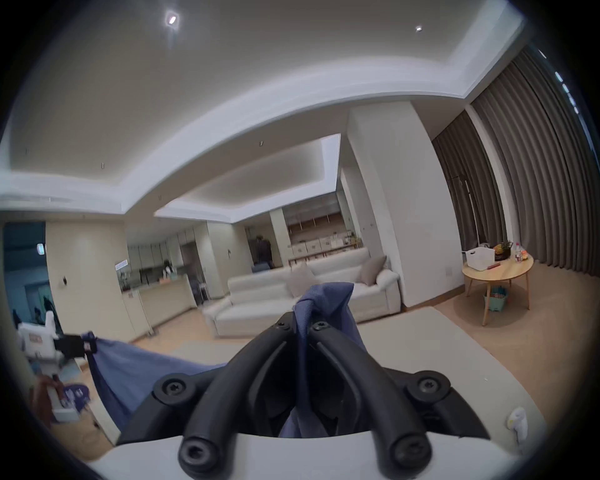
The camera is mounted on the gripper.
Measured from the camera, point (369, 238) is 3.50 m away.
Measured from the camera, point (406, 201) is 1.55 m away.
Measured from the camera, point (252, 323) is 2.06 m away.
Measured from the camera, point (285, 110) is 1.55 m away.
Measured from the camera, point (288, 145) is 2.06 m away.
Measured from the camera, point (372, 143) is 1.59 m away.
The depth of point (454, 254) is 1.46 m.
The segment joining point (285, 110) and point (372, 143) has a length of 0.97 m.
